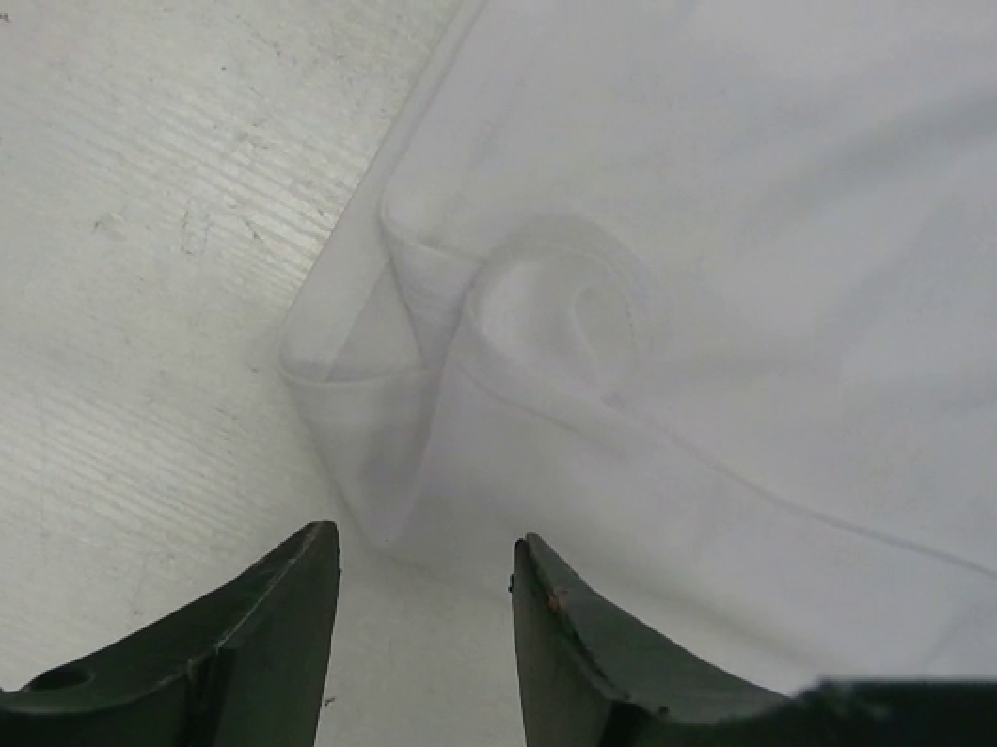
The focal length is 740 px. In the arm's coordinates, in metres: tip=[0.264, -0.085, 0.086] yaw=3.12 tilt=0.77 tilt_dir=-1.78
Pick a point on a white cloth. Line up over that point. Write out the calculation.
White cloth: pixel (674, 296)
Spot straight below the gripper: (391, 485)
Offset right in the picture: about 0.085 m
Offset up in the picture: about 0.057 m
Picture right, in the arm's axes = (cos(yaw), sin(yaw)) = (cos(3.12), sin(3.12)) = (-1.000, 0.022)
Picture up, in the arm's axes = (-sin(yaw), cos(yaw)) = (-0.022, -1.000)
Move = offset right * picture right + offset up * picture up = 0.085 * (-1.000, 0.022) + 0.057 * (-0.022, -1.000) = (-0.086, -0.055) m
Goal = tip + move = (0.264, -0.085) + (-0.086, -0.055) = (0.178, -0.140) m
Distance to move = sqrt((-0.086)^2 + (-0.055)^2) = 0.102 m
Already lined up (within 0.02 m)? 0.102 >= 0.02, so no
